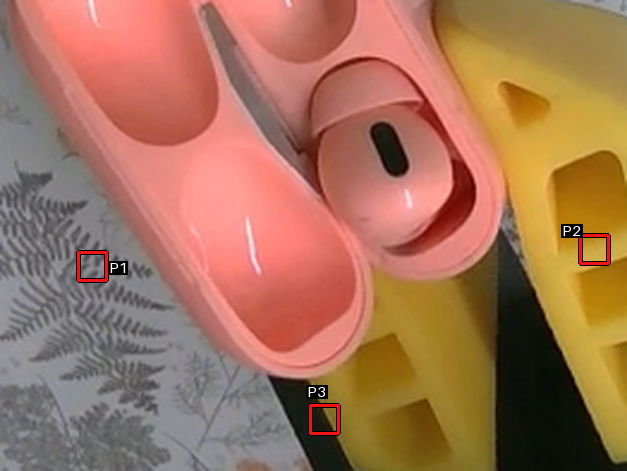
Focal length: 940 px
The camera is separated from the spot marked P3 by 13.6 cm.
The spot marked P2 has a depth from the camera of 11.0 cm.
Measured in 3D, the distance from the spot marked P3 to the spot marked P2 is 4.8 cm.
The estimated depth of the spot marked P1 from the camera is 44.0 cm.
